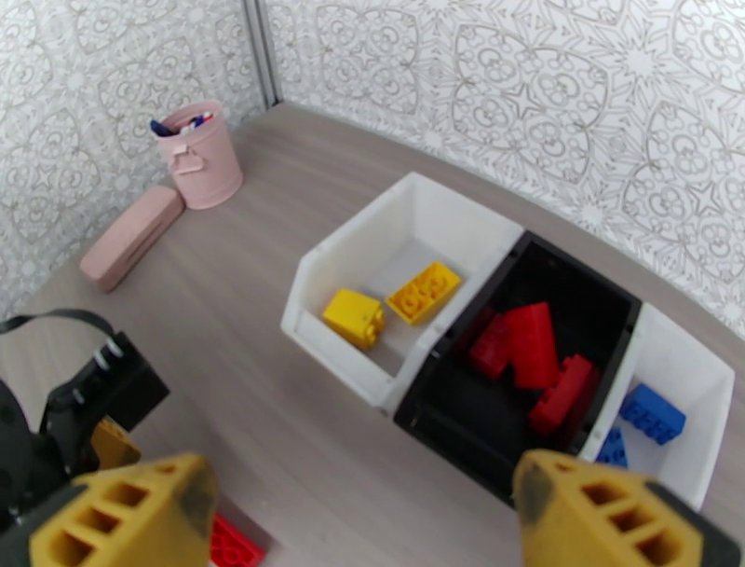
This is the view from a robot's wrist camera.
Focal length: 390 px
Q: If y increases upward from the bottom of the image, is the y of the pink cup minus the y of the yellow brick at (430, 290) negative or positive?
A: positive
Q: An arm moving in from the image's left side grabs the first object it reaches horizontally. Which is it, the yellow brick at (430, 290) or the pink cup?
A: the pink cup
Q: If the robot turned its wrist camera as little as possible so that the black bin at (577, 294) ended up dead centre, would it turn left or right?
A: right
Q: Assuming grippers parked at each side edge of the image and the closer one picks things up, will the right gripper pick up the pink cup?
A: no
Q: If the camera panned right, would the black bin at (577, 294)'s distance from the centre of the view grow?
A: no
